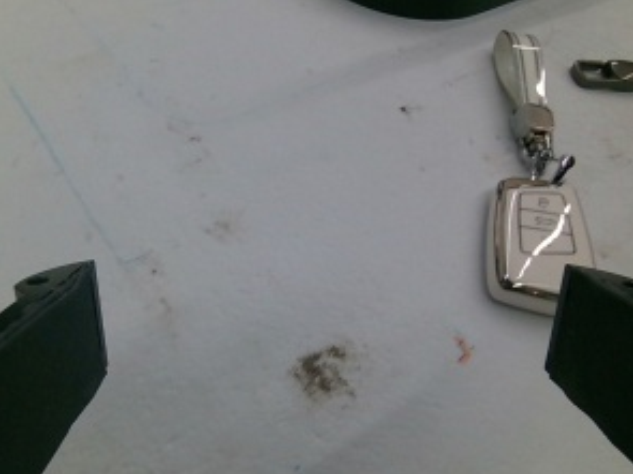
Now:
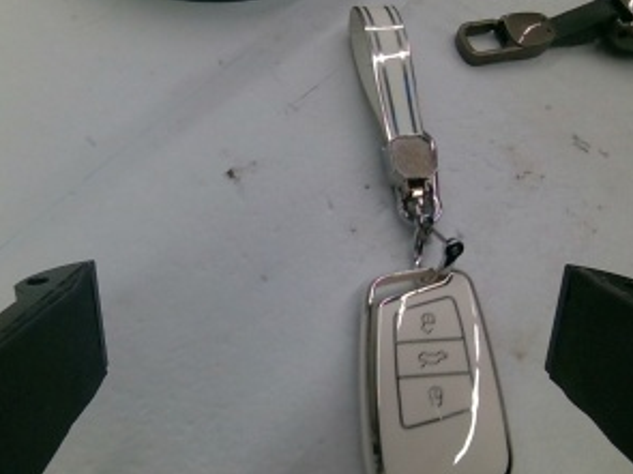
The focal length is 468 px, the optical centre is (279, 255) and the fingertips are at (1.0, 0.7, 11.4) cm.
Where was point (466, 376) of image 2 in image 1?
[568, 236]
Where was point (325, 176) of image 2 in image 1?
[469, 125]
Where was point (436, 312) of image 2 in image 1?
[550, 199]
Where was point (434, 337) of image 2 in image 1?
[547, 211]
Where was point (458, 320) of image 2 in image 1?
[565, 206]
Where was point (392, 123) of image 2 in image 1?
[524, 94]
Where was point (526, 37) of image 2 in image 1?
[626, 75]
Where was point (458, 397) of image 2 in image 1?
[562, 246]
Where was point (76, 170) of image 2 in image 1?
[297, 84]
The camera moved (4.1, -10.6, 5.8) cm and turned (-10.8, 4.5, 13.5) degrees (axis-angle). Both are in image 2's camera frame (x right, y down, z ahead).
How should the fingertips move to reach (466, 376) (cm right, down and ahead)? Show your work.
Match in image 1: (568, 236)
Lens distortion: small
With the camera's turn undone = (568, 236) rotated by (10.8, -4.5, -13.5) degrees = (507, 86)
Shift in y = 86 - 376 = -290 px
Pixels from centre = 86 - 255 = -169 px
Depth = (focal length * move down - pixels from centre * move ahead) / shift = (468 * (-10.6) - (-169) * 5.8) / (-290) = (-4960.8 - (-980.2)) / (-290) = -3980.6 / (-290) = 13.7 cm
Right of the camera = (x - centre x) * depth / focal length = (466 - 279) * 13.7 / 468 = 5.5 cm
Down from the camera = (y - centre y) * depth / focal length = (376 - 255) * 13.7 / 468 = 3.5 cm
Offset = (right, down, depth) - fingertips = (5.5, 3.5, 13.7) - (1.0, 0.7, 11.4) = (4.5, 2.8, 2.3) cm
If I closed now, would that point be between the fingertips? no
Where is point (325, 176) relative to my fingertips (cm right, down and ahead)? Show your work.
Match in image 1: (469, 125)
Lens distortion: small
With the camera's turn undone = (469, 125) rotated by (10.8, -4.5, -13.5) degrees = (394, -11)
Shift in y = -11 - 176 = -187 px
Pixels from centre = -11 - 255 = -266 px
Depth = (focal length * move down - pixels from centre * move ahead) / shift = (468 * (-10.6) - (-266) * 5.8) / (-187) = (-4960.8 - (-1542.8)) / (-187) = -3418 / (-187) = 18.3 cm
Right of the camera = (x - centre x) * depth / focal length = (325 - 279) * 18.3 / 468 = 1.8 cm
Down from the camera = (y - centre y) * depth / focal length = (176 - 255) * 18.3 / 468 = -3.1 cm
Offset = (right, down, depth) - fingertips = (1.8, -3.1, 18.3) - (1.0, 0.7, 11.4) = (0.8, -3.8, 6.9) cm
If I closed now, would that point be between the fingertips? no
